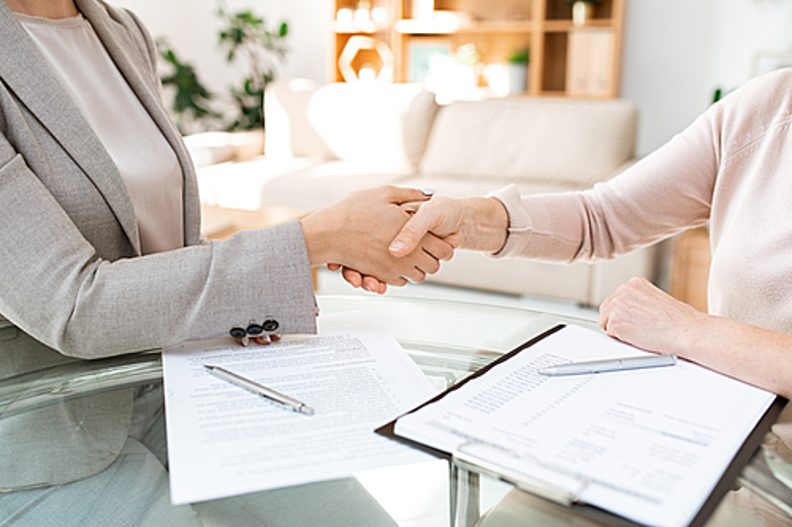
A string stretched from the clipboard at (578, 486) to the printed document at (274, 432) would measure 0.8 ft.
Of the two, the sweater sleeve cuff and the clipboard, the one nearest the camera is the clipboard.
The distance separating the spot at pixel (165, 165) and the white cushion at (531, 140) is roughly 7.0 ft.
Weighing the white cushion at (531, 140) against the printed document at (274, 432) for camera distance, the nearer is the printed document.
